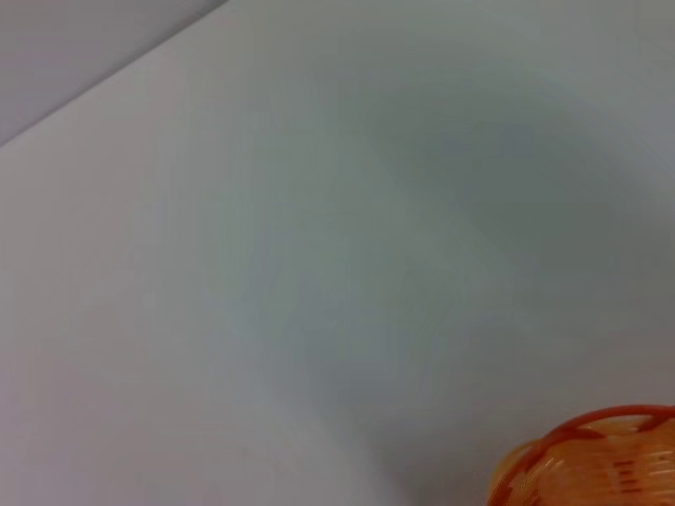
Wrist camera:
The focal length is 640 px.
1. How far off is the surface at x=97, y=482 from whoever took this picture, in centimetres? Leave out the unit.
25.6
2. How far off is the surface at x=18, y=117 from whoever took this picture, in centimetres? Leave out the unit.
30.7
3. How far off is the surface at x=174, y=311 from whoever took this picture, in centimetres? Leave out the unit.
27.7
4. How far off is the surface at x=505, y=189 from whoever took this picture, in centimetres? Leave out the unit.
28.3
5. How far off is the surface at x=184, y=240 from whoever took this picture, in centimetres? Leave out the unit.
28.8
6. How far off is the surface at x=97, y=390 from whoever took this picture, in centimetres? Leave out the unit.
26.8
